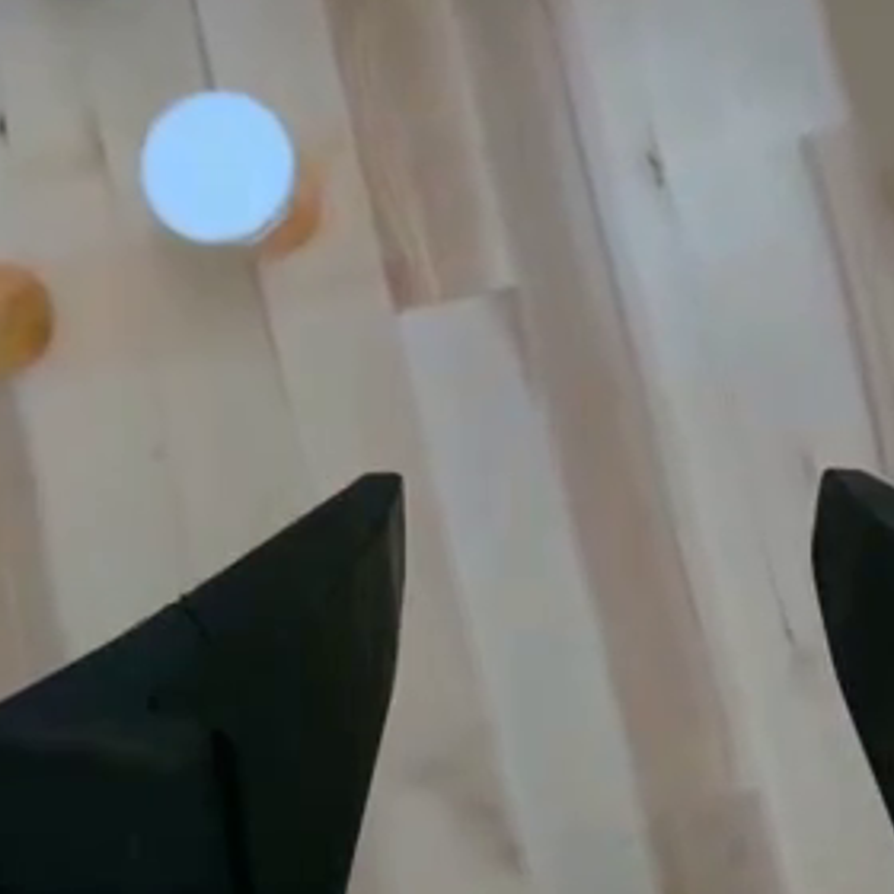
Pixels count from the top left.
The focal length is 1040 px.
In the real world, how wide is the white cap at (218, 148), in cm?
Looks like 4.5 centimeters.
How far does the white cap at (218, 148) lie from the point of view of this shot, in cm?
It's about 30.2 centimeters away.
